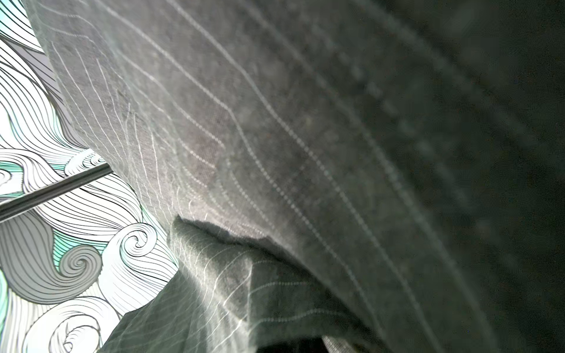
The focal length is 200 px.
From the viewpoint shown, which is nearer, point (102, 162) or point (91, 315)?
point (91, 315)

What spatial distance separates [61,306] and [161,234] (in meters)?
0.289

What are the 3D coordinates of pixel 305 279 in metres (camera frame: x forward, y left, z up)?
(0.078, -0.006, -0.039)

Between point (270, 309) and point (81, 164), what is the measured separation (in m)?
0.881

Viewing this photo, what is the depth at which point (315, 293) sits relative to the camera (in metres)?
0.074

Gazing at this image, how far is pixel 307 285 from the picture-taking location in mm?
76

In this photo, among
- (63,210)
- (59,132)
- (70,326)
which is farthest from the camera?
(63,210)

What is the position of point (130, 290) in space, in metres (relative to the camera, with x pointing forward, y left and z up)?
(0.657, 0.531, -0.364)

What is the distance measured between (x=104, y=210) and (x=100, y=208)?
0.014 m

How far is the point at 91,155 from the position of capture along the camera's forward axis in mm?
628

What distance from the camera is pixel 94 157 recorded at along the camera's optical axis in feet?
2.114

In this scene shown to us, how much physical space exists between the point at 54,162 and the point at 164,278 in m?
0.464

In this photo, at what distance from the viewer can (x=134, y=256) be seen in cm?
68.8

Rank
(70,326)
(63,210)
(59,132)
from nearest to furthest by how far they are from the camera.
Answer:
(59,132) < (70,326) < (63,210)

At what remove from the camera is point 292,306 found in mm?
70

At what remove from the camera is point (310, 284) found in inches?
2.97

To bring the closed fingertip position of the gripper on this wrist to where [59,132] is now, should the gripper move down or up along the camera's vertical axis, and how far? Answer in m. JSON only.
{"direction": "up", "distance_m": 0.146}

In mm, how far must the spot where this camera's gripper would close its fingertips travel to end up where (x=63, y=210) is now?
910

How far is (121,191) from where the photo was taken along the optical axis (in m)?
0.724

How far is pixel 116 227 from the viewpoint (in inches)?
27.09

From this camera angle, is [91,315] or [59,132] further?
[91,315]

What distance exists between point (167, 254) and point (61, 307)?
0.277 m

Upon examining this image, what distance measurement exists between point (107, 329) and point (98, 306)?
7.1cm

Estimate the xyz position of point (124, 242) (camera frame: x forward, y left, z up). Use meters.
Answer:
(0.686, 0.576, -0.222)

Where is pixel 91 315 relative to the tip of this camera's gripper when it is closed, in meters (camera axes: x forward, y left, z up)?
(0.505, 0.601, -0.350)
